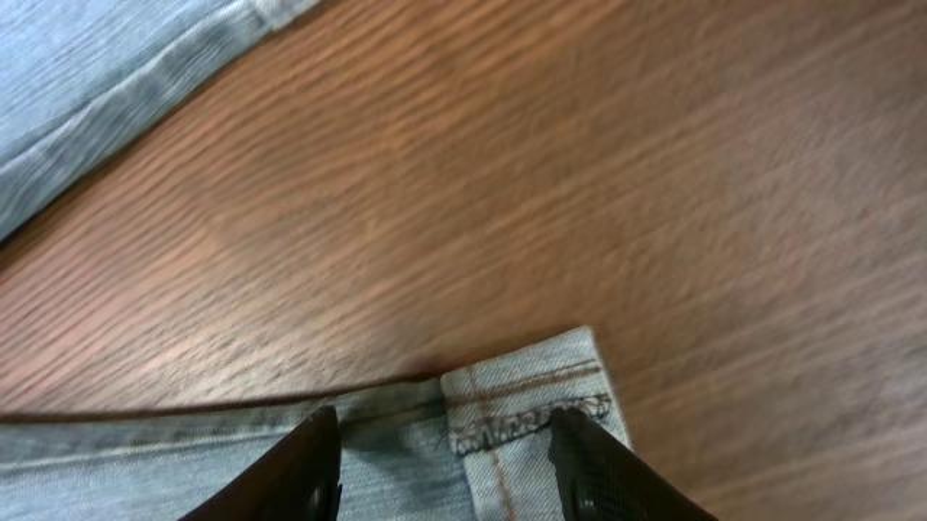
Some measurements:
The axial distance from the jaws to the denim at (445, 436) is 1.0 cm.
